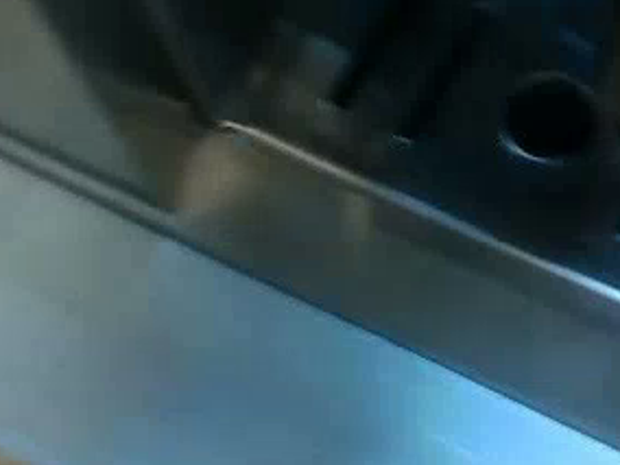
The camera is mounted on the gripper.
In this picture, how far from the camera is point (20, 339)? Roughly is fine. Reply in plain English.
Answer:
Close to 10 inches.
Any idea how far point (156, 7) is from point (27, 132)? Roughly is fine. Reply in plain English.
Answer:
roughly 2 inches
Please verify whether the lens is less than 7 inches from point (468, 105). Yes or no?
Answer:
No.
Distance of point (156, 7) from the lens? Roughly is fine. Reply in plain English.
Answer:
Around 9 inches.
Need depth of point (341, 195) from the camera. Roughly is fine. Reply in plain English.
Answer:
10 inches.
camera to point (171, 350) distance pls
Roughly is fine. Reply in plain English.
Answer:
Depth: 10 inches.
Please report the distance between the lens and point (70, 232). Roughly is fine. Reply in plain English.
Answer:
Point (70, 232) sits about 10 inches away.
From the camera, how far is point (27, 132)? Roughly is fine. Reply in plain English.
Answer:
Roughly 10 inches.
